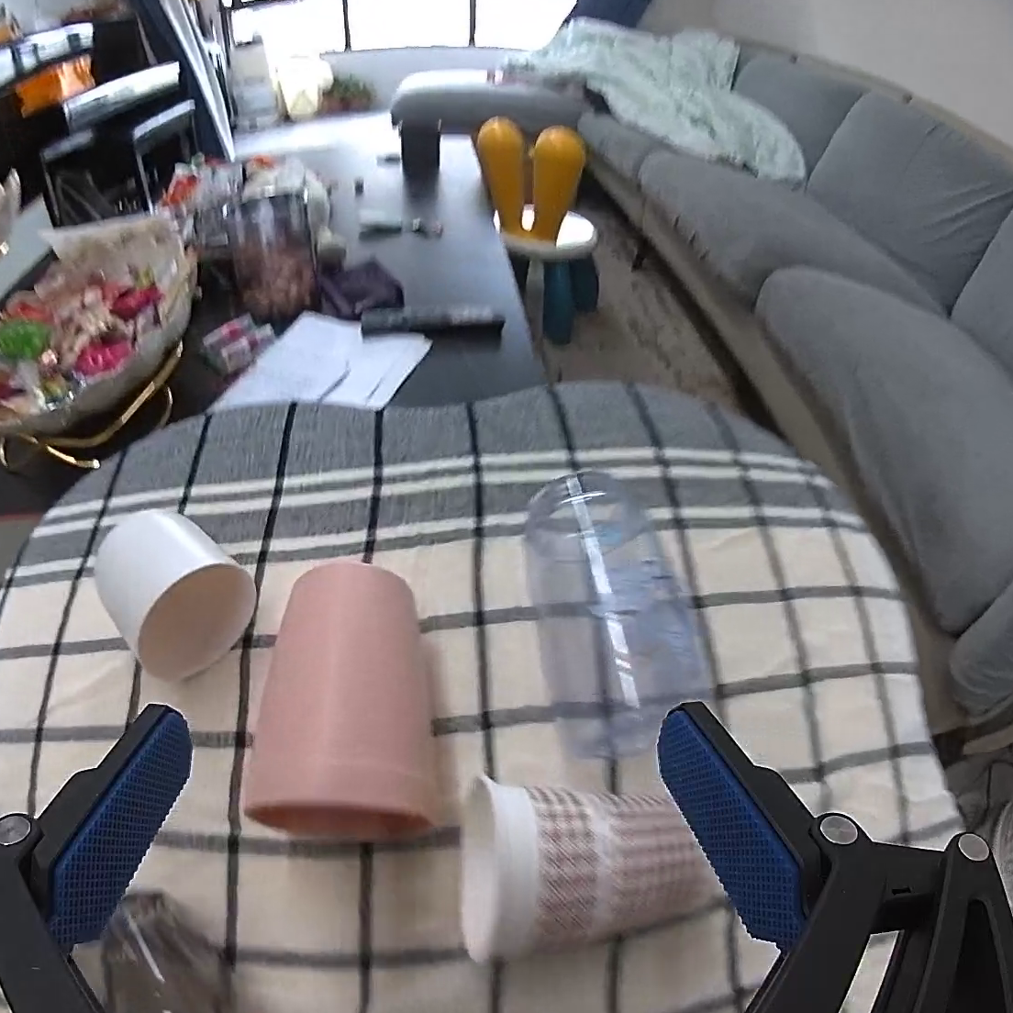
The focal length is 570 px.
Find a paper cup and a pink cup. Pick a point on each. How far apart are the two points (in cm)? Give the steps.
Paper cup: pixel (173, 594), depth ≈ 22.7 cm
Pink cup: pixel (341, 759), depth ≈ 17.8 cm
Gap across the image ≈ 9.5 cm
Depth gap = 22.7 - 17.8 = 4.9 cm
Straight-line distance = √(gap across the image² + depth gap²) = √(9.5² + 4.9²) = 10.7 cm
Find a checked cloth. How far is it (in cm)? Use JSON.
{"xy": [341, 941], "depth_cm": 19.6}
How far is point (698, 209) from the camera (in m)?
0.98
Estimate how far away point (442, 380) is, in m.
0.54
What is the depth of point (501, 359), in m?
0.56
